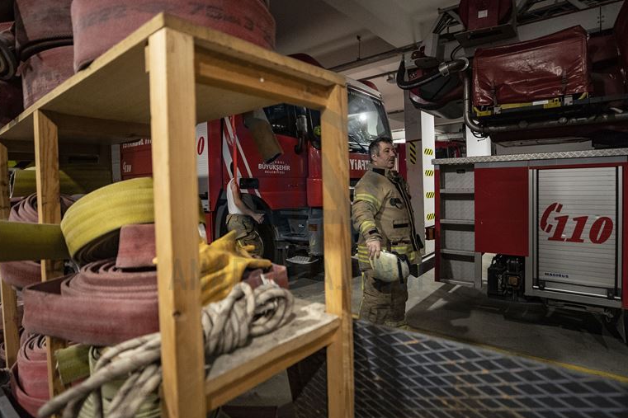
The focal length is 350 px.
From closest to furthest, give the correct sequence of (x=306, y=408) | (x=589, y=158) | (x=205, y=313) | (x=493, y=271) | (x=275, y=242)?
(x=205, y=313)
(x=306, y=408)
(x=589, y=158)
(x=493, y=271)
(x=275, y=242)

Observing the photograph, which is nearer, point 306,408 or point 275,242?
point 306,408

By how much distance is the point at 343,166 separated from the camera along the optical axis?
3.02 feet

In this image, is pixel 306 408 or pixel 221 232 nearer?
pixel 306 408

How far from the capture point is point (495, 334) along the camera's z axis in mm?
3278

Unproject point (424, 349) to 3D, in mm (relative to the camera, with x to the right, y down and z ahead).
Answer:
(292, 376, 962)

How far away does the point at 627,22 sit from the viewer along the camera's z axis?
2542 mm

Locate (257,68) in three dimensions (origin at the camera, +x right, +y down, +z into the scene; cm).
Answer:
(-12, -30, 73)

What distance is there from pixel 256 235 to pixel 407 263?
6.59 ft

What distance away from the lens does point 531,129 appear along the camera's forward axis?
10.6 ft

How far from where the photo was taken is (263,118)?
1.11 metres

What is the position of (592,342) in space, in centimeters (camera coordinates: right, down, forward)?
(232, 111, 309)

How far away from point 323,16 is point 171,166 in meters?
6.52

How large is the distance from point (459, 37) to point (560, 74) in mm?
1040

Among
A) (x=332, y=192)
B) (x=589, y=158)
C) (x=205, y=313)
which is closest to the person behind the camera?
(x=205, y=313)

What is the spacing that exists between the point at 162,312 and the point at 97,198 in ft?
1.48

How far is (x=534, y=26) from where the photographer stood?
130 inches

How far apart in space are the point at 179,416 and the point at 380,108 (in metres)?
5.15

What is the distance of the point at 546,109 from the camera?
289cm

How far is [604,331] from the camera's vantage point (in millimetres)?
3337

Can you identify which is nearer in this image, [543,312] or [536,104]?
[536,104]

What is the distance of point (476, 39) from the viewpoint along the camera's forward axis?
11.1 ft

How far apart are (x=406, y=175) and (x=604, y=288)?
3.72 m
